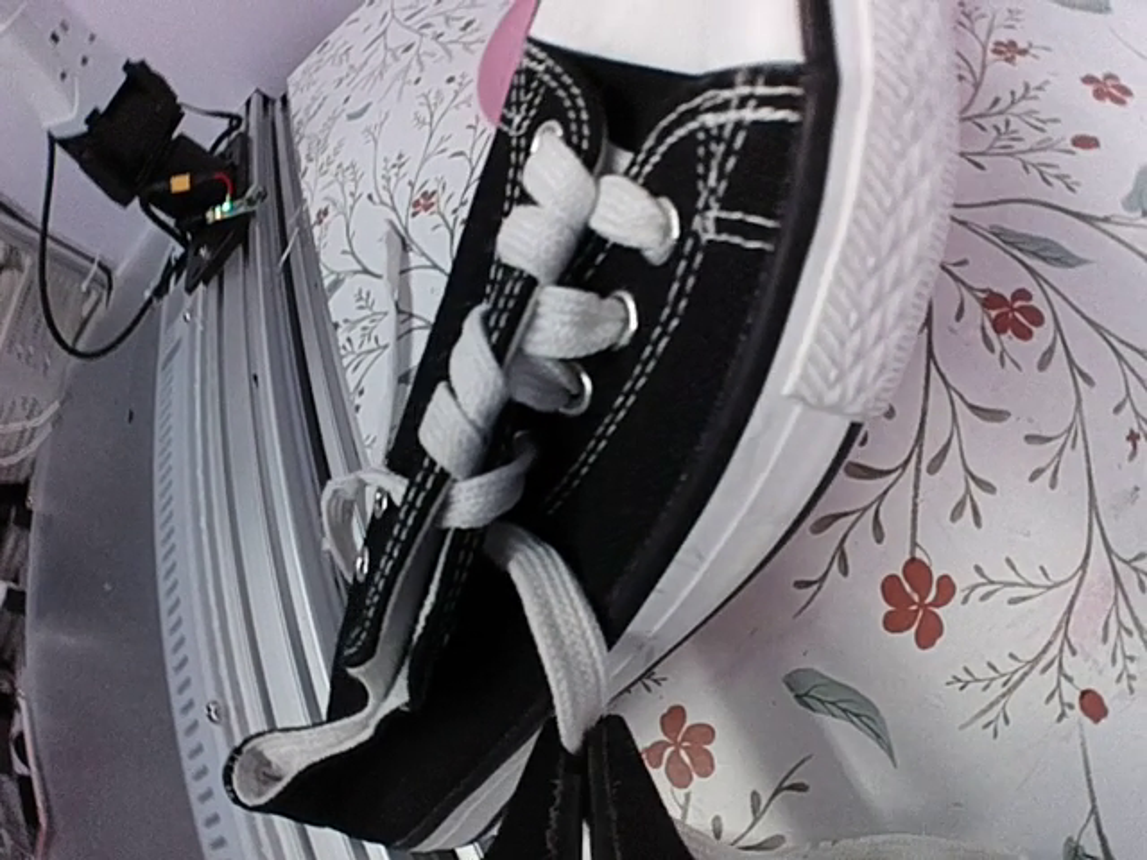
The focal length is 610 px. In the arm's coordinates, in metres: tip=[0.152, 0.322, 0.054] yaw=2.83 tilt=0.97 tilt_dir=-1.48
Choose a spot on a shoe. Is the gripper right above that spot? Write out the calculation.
Shoe: pixel (726, 171)
Going straight down, the gripper lands at: (682, 720)
Gap right in the image ≈ 0.044 m
Gap up in the image ≈ 0.065 m
Image right, in the arm's axes = (cos(yaw), sin(yaw)) = (cos(2.83), sin(2.83)) = (-0.952, 0.307)
Image up, in the arm's axes = (-sin(yaw), cos(yaw)) = (-0.307, -0.952)
Move = gap right · image right + gap up · image up = 0.044 · (-0.952, 0.307) + 0.065 · (-0.307, -0.952) = (-0.062, -0.048) m
New position = tip + move = (0.152, 0.322) + (-0.062, -0.048) = (0.090, 0.274) m
Distance to move = √((-0.062)² + (-0.048)²) = 0.078 m
Lined up (within 0.02 m)? 0.078 ≥ 0.02, so no
